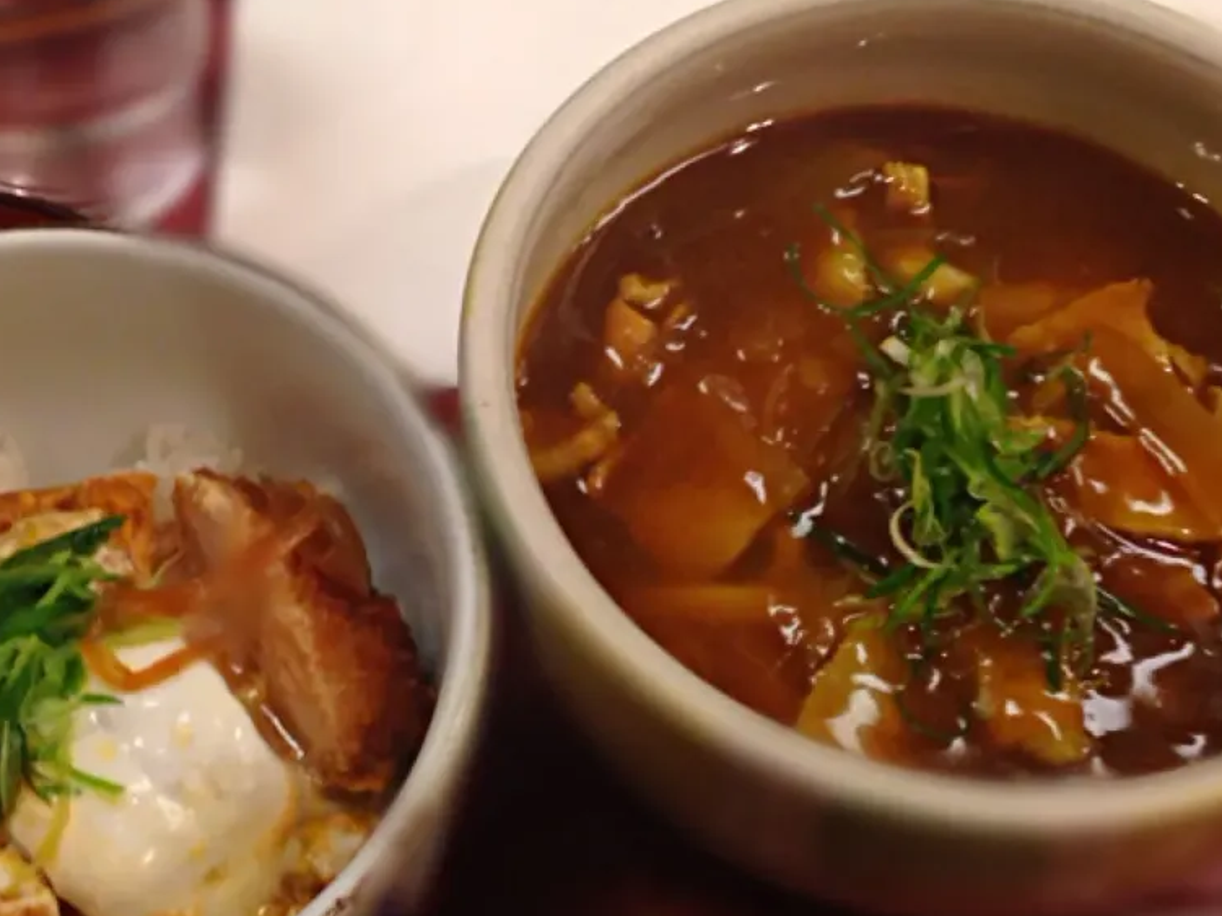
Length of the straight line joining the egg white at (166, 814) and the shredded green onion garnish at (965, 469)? 12.5 centimeters
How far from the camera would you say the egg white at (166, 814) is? 37.0 centimeters
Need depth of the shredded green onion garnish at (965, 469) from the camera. 34.9 centimeters
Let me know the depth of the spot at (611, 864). 38.7 centimeters
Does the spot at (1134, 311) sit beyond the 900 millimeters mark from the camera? nope
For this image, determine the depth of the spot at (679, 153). 37.5 centimeters
